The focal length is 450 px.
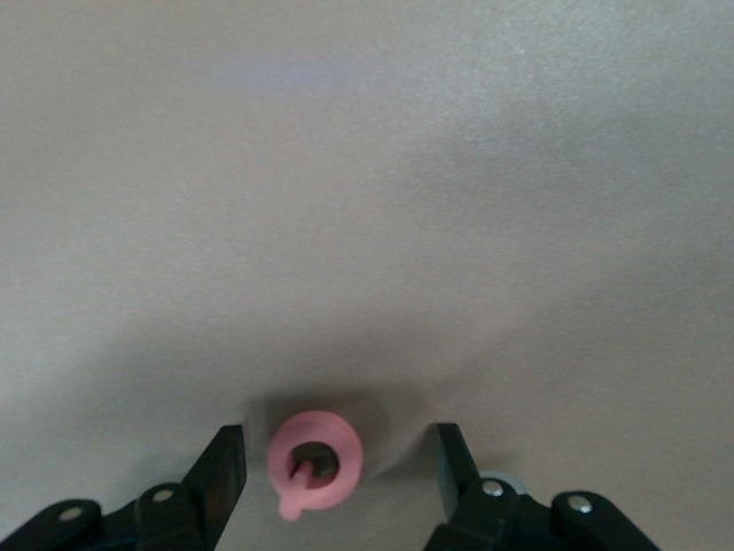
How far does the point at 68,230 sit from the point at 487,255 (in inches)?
5.77

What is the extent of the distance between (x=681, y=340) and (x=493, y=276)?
0.216 feet

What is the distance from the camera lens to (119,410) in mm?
163

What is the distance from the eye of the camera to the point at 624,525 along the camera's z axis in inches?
3.75

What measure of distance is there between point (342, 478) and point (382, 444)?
18 millimetres

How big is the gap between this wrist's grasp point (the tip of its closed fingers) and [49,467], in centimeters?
11.2

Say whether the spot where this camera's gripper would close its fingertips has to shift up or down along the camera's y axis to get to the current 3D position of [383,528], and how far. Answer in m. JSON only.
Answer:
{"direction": "down", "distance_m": 0.032}

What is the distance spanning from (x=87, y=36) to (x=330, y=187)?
96 millimetres

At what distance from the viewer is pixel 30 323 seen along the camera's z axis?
6.35 inches

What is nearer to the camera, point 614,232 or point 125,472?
point 614,232

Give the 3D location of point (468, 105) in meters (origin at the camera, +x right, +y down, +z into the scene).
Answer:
(0.032, -0.055, 0.141)

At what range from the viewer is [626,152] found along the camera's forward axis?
0.14 metres

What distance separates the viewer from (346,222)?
14.9 cm

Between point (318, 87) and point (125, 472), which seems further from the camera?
point (125, 472)

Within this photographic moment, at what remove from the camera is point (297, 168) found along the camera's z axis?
14.8 centimetres

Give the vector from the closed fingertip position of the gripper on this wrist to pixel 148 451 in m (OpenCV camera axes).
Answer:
(-0.072, 0.005, 0.000)

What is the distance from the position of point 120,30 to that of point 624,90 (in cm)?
16.4

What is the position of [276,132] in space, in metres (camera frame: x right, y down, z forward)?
(-0.031, -0.048, 0.147)

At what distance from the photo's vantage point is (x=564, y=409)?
5.96 inches

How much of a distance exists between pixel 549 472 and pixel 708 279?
8.3 cm

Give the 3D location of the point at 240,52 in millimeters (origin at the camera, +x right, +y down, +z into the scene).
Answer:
(-43, -74, 145)

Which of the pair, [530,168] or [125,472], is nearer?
[530,168]

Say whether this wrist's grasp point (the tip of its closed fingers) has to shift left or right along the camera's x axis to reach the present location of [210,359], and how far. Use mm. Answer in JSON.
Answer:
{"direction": "left", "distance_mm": 46}

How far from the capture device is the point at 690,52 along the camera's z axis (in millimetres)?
134

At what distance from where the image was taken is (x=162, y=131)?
149 mm
